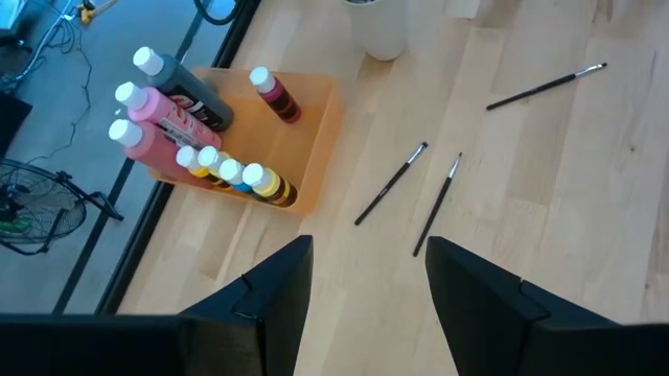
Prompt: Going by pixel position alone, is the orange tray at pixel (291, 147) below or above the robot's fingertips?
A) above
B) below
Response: A

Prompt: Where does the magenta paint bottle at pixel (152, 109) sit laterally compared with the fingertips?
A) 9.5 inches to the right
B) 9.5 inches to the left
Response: B

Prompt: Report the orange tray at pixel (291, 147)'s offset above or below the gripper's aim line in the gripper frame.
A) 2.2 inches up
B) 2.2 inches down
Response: B

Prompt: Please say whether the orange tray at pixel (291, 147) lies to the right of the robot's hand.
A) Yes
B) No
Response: B

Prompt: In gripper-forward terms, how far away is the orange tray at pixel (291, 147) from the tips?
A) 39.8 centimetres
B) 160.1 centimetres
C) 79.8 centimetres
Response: A

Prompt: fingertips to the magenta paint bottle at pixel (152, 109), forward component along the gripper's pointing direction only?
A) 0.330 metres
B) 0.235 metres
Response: A

